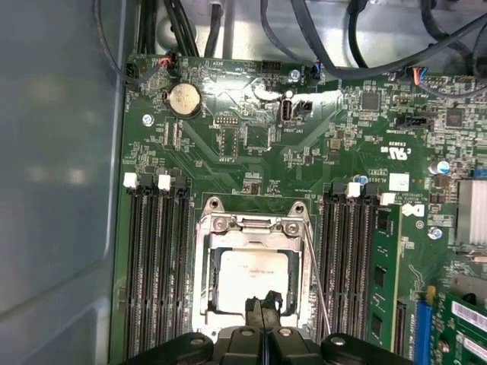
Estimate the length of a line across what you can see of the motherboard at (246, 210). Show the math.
Real size ~ 22.7 cm
Edges: (118, 210), (458, 210)
Size in pixels = 458 - 118 = 340 px
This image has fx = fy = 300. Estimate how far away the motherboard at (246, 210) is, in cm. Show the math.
Depth = focal length * real size / size in pixels = 300 * 22.7 / 340 = 20.0 cm
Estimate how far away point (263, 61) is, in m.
0.196
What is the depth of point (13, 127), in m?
0.106
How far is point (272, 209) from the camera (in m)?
0.200
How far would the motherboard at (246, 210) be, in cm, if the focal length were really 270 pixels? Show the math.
Depth = focal length * real size / size in pixels = 270 * 22.7 / 340 = 18.0 cm
